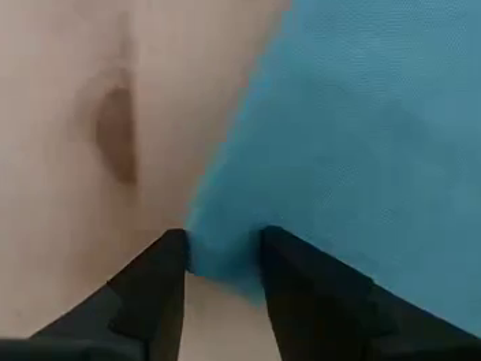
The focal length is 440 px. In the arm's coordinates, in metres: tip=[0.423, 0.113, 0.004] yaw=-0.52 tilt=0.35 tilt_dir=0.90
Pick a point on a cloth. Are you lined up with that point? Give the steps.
Cloth: pixel (421, 148)
Going straight down, the gripper lands at: (226, 249)
Error right in the picture ~ 0.050 m
Error up in the picture ~ 0.025 m
Picture right, in the arm's axes = (cos(yaw), sin(yaw)) = (cos(-0.52), sin(-0.52)) = (0.868, -0.497)
Picture up, in the arm's axes = (-sin(yaw), cos(yaw)) = (0.497, 0.868)
Move = error right * picture right + error up * picture up = 0.050 * (0.868, -0.497) + 0.025 * (0.497, 0.868) = (0.056, -0.003) m
Target = tip + move = (0.423, 0.113) + (0.056, -0.003) = (0.479, 0.110) m
Length of the move = sqrt(0.056**2 + (-0.003)**2) = 0.056 m
Lined up (within 0.02 m)? 0.056 >= 0.02, so no
